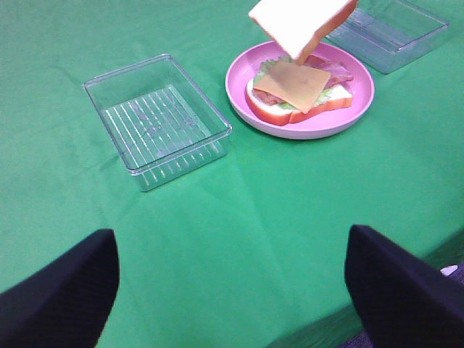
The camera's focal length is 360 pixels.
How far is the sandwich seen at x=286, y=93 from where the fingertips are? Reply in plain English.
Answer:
The gap between the jaw tips and the sandwich seen at x=286, y=93 is about 40.4 cm.
